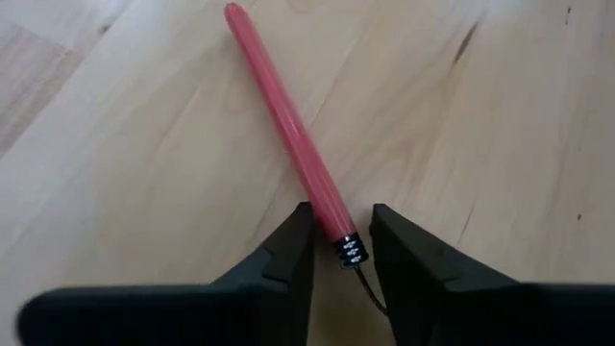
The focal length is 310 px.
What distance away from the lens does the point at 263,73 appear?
0.100m

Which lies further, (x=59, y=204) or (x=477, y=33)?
(x=477, y=33)

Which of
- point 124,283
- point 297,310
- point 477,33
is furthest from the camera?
point 477,33

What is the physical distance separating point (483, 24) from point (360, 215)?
0.309 feet

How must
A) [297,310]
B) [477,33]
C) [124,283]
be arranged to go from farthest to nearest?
[477,33] > [124,283] > [297,310]

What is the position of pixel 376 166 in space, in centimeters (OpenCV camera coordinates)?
(2.4, -0.2, 10.7)

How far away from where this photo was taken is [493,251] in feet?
0.334

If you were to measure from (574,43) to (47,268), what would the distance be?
20.4cm

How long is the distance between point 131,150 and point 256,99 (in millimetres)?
44

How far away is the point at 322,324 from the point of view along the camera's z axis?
3.65 inches

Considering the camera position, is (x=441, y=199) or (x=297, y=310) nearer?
(x=297, y=310)

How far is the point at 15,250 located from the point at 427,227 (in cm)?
12.9

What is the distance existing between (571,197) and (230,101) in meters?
0.123

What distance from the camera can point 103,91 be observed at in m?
0.108

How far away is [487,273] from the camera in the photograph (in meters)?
0.062

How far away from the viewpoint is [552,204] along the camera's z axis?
0.350 feet

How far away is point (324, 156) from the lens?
104 mm

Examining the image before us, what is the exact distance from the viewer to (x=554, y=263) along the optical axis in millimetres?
102

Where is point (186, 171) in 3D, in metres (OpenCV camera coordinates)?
(-0.039, 0.000, 0.101)

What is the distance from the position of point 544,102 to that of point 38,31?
0.192 metres

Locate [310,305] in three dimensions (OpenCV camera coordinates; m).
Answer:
(0.001, 0.040, 0.094)

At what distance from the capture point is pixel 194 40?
114 mm
